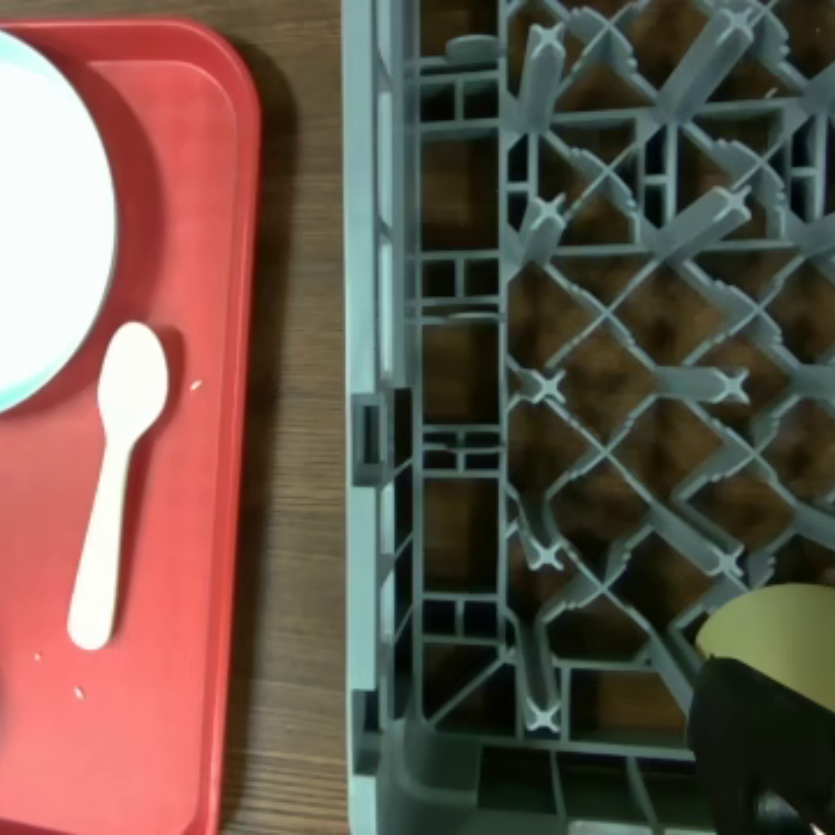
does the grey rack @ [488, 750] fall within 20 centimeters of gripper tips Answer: Nope
